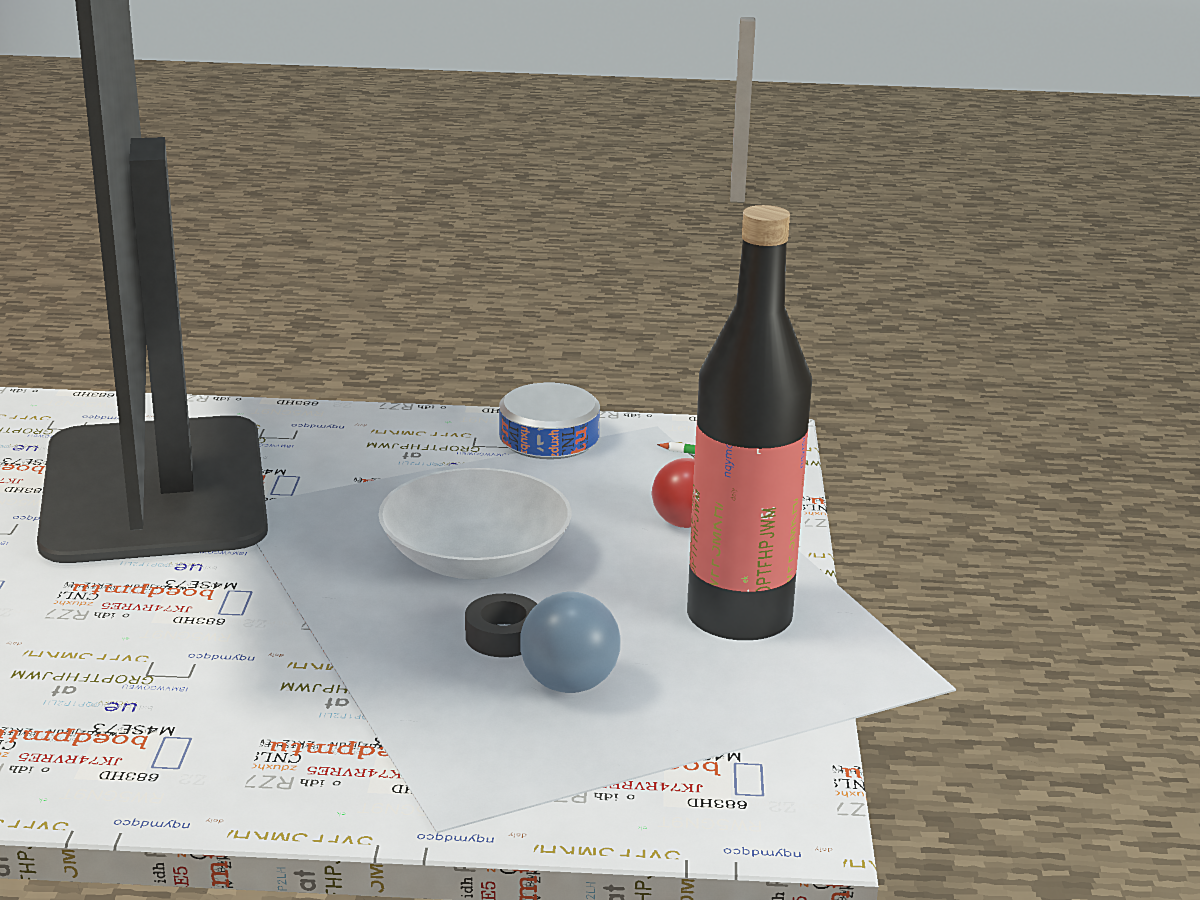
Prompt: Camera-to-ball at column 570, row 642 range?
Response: That's 1.19 m.

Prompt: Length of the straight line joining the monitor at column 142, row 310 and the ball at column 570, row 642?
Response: Looks like 0.45 m.

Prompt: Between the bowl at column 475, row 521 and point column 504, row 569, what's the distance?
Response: 0.10 m or so.

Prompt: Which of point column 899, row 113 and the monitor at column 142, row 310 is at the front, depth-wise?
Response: The monitor at column 142, row 310 is in front.

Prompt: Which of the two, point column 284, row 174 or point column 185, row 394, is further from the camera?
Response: Point column 284, row 174 is the farther one.

